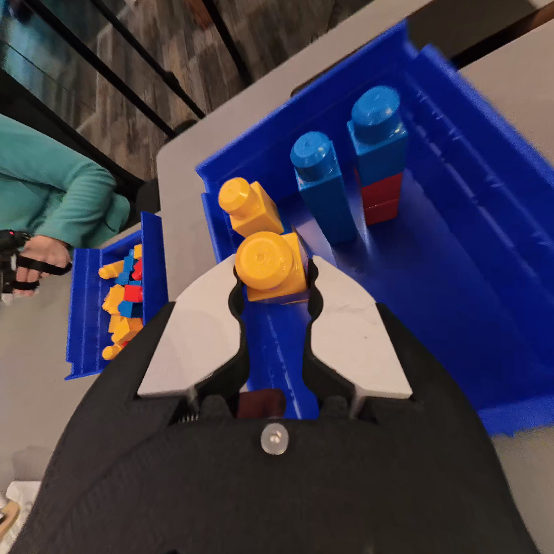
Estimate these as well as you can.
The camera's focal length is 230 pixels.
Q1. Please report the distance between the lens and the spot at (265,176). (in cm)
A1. The depth is 26.9 cm.

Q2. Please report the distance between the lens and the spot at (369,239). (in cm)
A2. The depth is 25.6 cm.

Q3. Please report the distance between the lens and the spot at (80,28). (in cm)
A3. The depth is 300.5 cm.

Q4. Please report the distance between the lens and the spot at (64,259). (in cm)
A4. The depth is 58.9 cm.

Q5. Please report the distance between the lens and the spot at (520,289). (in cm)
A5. The depth is 17.2 cm.

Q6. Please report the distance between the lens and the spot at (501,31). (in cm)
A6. The depth is 24.8 cm.

